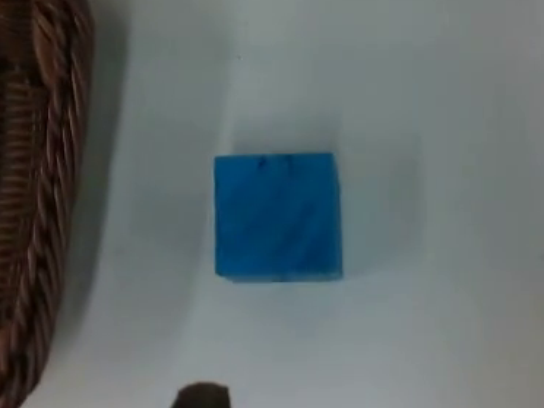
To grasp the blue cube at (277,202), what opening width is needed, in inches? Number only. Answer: 2.0
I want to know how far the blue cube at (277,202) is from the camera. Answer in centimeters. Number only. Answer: 36.0
